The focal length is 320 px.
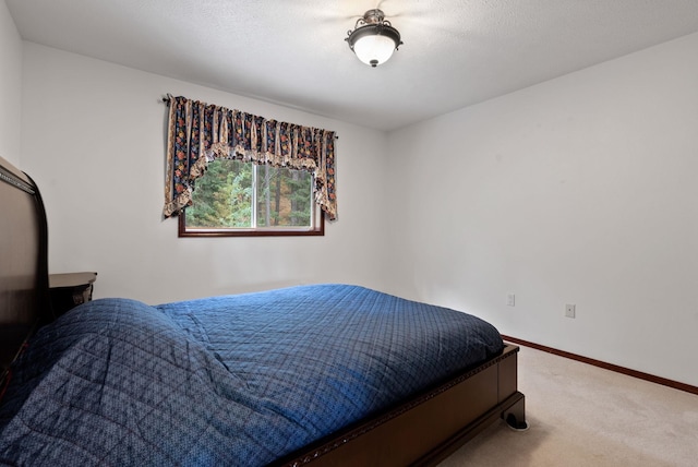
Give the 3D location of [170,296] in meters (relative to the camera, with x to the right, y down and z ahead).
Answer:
(-1.56, 0.55, 2.83)

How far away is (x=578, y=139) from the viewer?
106 inches

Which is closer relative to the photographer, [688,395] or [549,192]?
[688,395]

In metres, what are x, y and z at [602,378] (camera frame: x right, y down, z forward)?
(1.84, 1.05, 2.34)

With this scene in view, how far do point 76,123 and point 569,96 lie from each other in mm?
3968

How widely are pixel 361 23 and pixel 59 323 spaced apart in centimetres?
217

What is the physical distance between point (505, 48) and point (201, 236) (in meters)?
2.92

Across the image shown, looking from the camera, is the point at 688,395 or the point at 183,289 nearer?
the point at 688,395

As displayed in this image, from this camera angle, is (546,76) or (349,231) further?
(349,231)

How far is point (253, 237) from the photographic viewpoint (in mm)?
3279

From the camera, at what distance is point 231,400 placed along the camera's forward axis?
896mm

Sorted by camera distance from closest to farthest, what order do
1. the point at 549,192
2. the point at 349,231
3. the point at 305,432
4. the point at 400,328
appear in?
the point at 305,432 → the point at 400,328 → the point at 549,192 → the point at 349,231

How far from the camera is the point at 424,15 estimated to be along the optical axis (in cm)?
199

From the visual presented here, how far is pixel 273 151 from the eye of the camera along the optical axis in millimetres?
3340

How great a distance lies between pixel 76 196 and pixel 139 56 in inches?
46.2

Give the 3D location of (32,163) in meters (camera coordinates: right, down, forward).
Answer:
(-2.26, -0.50, 2.31)

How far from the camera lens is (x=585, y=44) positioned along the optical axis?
2.30 m

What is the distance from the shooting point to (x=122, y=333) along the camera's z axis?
3.12 ft

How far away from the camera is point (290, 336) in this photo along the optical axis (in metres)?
1.38

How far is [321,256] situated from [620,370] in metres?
2.82

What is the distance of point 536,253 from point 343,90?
2341 mm

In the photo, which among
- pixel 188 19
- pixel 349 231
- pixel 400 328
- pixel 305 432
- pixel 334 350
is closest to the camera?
pixel 305 432

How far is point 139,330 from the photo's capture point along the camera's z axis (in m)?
0.99
